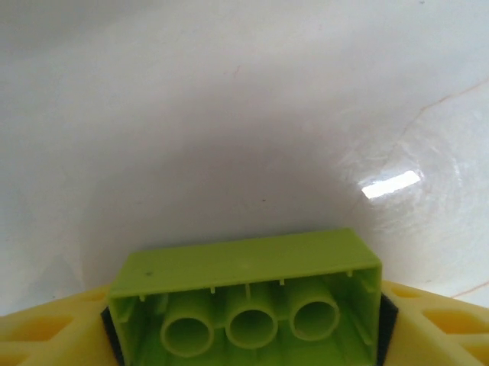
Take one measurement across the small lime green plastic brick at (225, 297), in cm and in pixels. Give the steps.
True size ≈ 6.4 cm
Edge pixels: (108, 297), (380, 297)
Apparent size = 380 - 108 = 272 px
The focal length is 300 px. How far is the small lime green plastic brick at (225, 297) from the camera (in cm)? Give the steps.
Depth = focal length · true size / apparent size = 300 · 6.4 / 272 = 7.1 cm
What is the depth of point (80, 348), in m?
0.060
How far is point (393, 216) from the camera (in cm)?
9.2
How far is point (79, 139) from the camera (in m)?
0.078
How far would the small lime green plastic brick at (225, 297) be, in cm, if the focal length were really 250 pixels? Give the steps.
Depth = focal length · true size / apparent size = 250 · 6.4 / 272 = 5.9 cm
